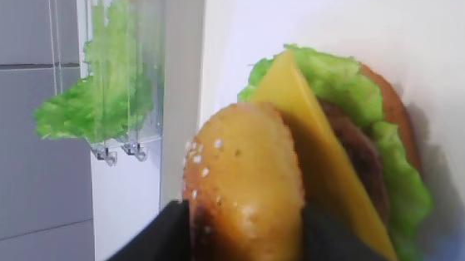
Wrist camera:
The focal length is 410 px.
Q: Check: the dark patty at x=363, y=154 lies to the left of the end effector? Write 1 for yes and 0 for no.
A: 0
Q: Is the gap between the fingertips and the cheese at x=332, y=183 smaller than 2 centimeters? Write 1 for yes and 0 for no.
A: 0
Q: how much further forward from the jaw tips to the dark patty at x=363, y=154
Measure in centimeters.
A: 2.5
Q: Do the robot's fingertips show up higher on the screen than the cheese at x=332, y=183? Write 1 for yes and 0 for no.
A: 0
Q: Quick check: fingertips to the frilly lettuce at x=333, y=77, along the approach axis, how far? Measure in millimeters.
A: 54
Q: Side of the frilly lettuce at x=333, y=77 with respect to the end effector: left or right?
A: right
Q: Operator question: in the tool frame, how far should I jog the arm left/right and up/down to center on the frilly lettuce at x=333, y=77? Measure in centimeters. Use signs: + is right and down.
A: 3.7, -3.9
